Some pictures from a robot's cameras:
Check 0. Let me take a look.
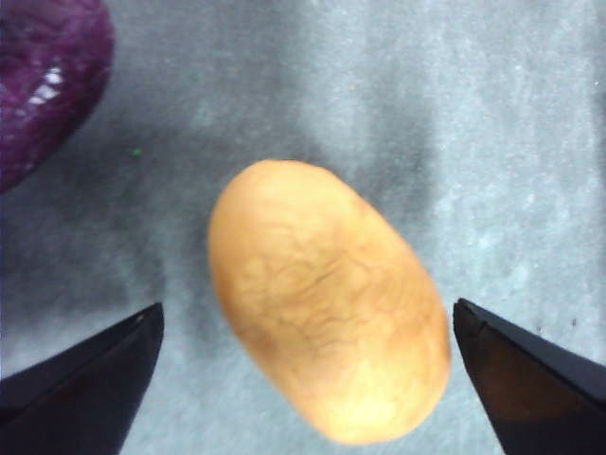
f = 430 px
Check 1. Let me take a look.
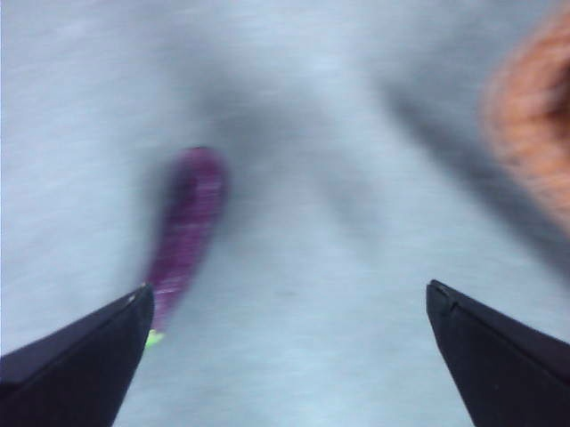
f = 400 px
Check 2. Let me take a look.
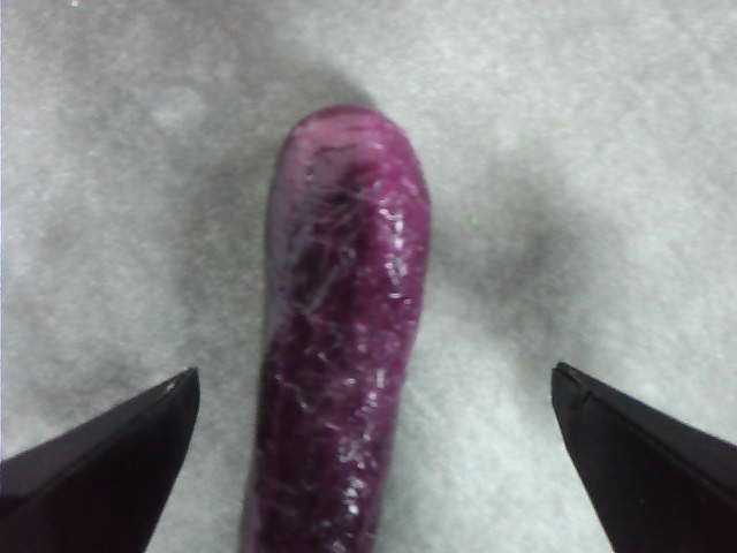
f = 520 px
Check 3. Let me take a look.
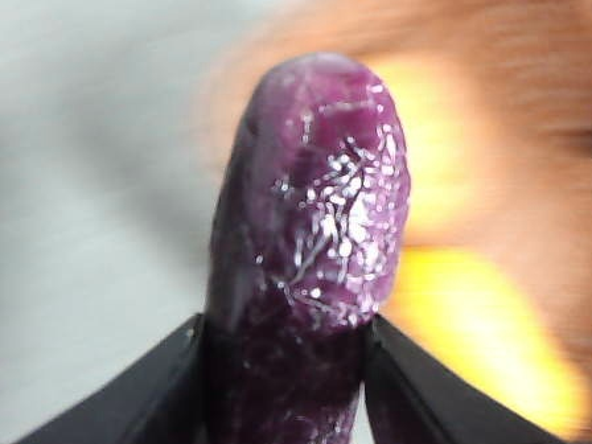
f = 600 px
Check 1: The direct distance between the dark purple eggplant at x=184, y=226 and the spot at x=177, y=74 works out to 0.149 meters.
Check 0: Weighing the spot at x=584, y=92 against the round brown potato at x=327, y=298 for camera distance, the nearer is the round brown potato at x=327, y=298.
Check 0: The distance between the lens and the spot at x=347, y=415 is 0.111 meters.
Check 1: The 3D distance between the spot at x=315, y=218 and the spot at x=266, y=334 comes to 0.099 meters.
